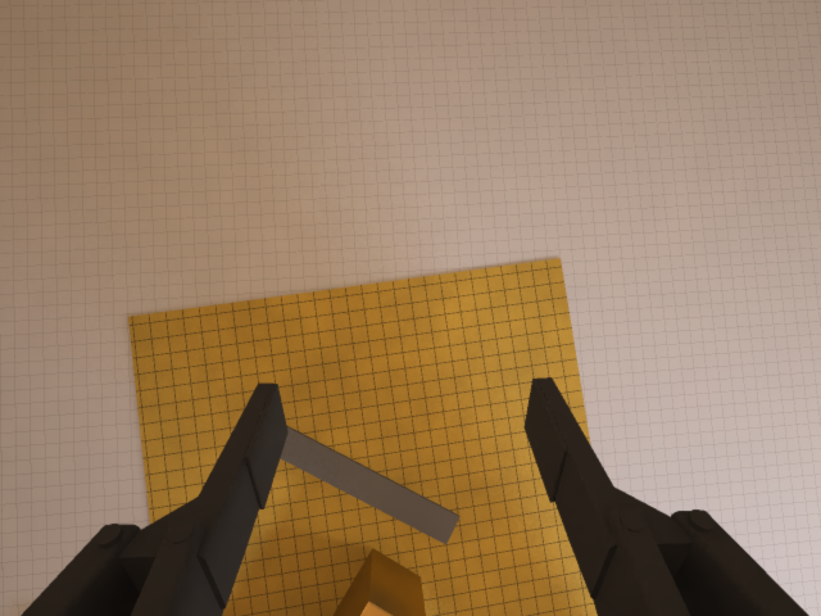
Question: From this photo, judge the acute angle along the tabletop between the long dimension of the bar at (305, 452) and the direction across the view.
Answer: Roughly 28°

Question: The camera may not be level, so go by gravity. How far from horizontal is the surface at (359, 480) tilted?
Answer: Roughly 0°

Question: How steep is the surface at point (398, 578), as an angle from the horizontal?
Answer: Roughly 90°

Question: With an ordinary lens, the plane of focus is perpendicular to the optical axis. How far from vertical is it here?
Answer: Roughly 85°

